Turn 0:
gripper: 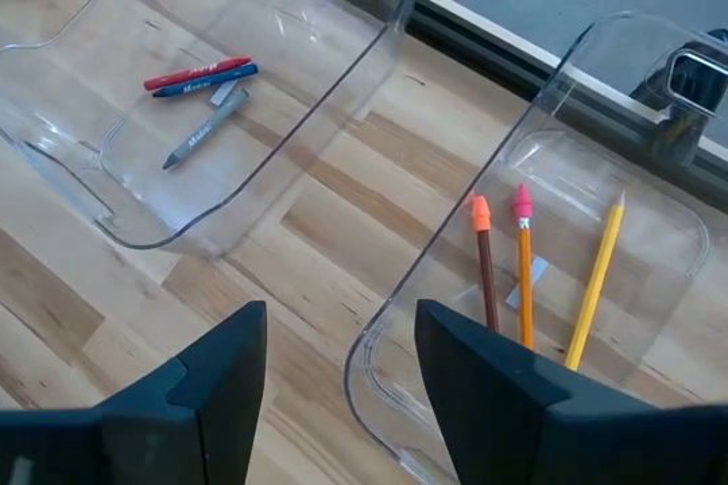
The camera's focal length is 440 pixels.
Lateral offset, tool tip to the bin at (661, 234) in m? Looks like 0.238 m right.
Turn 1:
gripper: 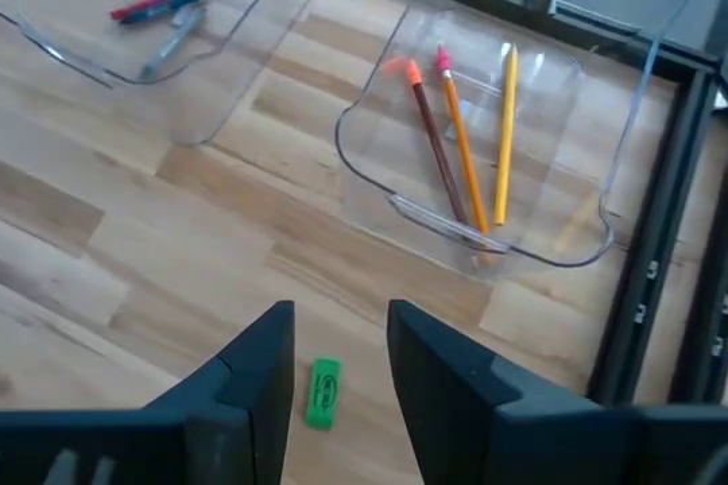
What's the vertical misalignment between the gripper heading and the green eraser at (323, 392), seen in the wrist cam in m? Approximately 0.157 m down.
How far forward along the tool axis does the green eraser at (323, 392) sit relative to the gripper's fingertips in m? Estimated 0.164 m.
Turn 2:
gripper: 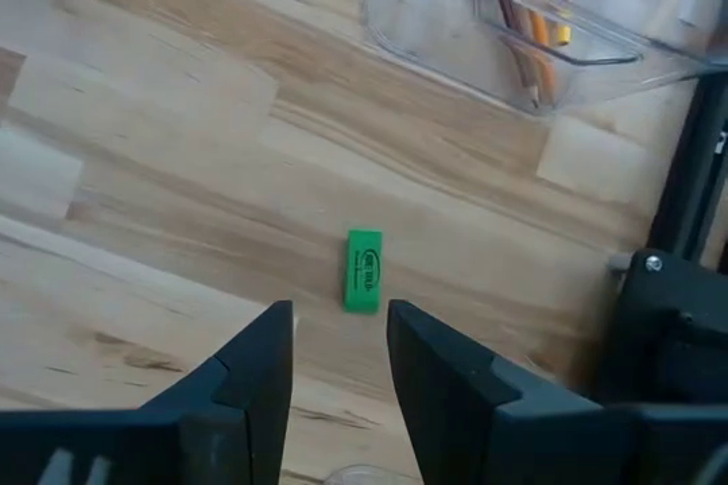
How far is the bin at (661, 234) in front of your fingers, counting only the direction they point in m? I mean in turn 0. 0.191 m.
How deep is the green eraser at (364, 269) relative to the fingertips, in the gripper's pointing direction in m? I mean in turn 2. 0.140 m along the approach axis.
